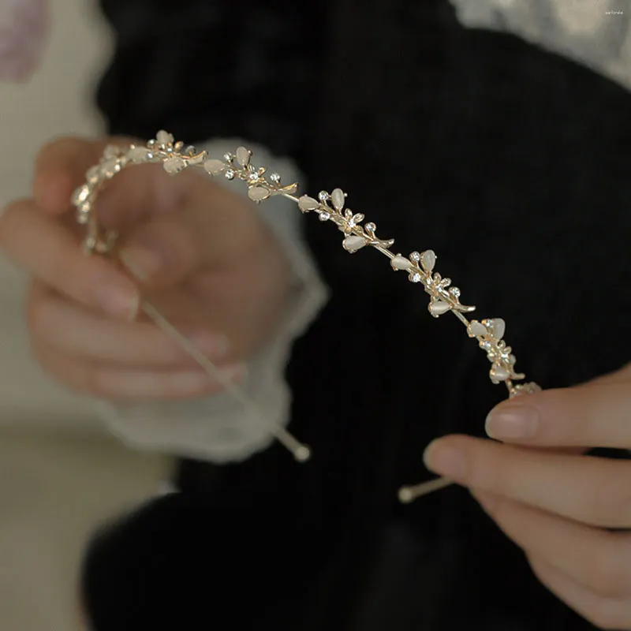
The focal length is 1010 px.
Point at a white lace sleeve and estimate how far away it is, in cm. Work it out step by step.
Pixel: (265, 369)
Endpoints: (192, 457), (300, 180)
Apparent span = √((300 - 192)² + (457 - 180)²) = 297 px
Physical span ≈ 9.4 cm
Distance = focal length · physical span / apparent span = 1010 · 9.4 / 297 = 32.0 cm
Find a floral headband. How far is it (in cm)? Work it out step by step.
Pixel: (324, 213)
Endpoints: (103, 159), (539, 386)
Apparent span = √((539 - 103)² + (386 - 159)²) = 492 px
Physical span ≈ 10.9 cm
Distance = focal length · physical span / apparent span = 1010 · 10.9 / 492 = 22.4 cm
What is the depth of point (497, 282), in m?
0.272
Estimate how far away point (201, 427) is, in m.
0.323
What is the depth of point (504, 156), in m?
0.269
